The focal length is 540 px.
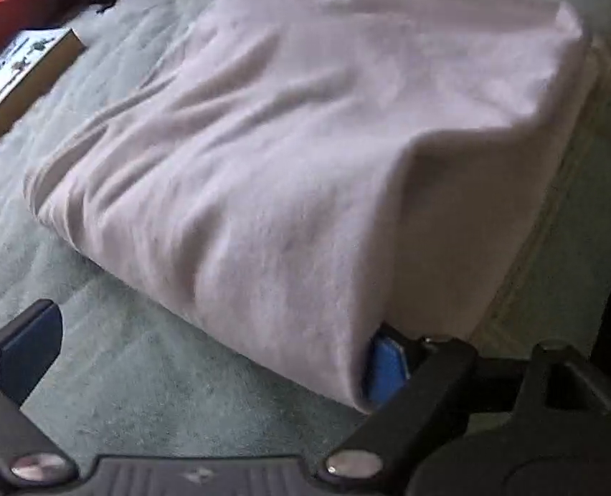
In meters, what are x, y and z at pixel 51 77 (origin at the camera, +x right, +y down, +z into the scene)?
(-0.293, -0.197, 0.551)

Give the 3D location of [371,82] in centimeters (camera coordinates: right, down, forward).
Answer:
(2.8, -6.5, 20.6)

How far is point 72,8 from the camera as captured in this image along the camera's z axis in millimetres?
772

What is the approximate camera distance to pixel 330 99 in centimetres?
20.7

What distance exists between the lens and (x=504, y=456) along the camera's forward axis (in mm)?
70

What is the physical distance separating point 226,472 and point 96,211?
19.6cm

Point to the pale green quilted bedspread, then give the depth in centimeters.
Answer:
(133, 375), 20.8 centimeters

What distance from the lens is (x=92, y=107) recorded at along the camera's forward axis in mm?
418

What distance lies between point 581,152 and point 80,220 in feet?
0.758

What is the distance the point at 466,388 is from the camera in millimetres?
96

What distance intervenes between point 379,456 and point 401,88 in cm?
15.2

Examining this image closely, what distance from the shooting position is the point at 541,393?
86 millimetres

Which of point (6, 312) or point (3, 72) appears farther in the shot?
point (3, 72)

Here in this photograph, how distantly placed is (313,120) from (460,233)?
0.069m

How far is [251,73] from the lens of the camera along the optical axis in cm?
24.7

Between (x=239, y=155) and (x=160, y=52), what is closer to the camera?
(x=239, y=155)

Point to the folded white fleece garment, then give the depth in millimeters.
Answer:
[297, 160], 169 millimeters

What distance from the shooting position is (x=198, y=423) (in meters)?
0.182

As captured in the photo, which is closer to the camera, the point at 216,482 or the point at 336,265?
the point at 216,482
